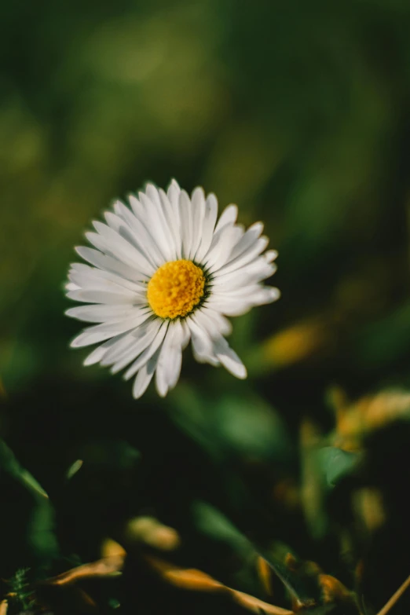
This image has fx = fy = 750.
<question>Need depth of the brown dry leaf located at 89,571 from the camera. Give it in centimeters.</question>
<answer>Roughly 7.3 centimetres.</answer>
<question>Need depth of the daisy bloom from the camera. Give it in centimeters.</question>
<answer>Roughly 7.9 centimetres.</answer>
<question>Need depth of the white petal located at 107,331 from the camera. Give it in centimeters.</question>
<answer>Roughly 7.5 centimetres.</answer>
<question>Need depth of the green leaf located at 337,463 from the camera. Give it in centimeters.</question>
<answer>Roughly 6.9 centimetres.</answer>
